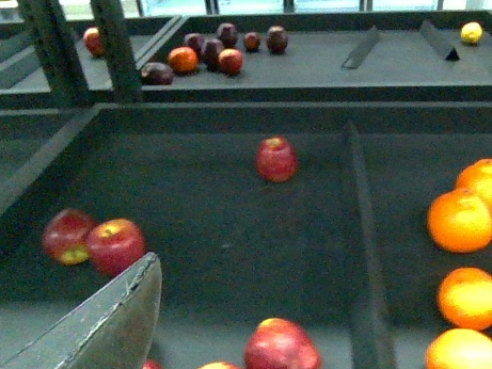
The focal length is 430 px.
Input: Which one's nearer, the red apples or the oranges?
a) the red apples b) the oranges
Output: a
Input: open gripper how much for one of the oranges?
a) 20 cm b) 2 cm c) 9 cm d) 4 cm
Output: c
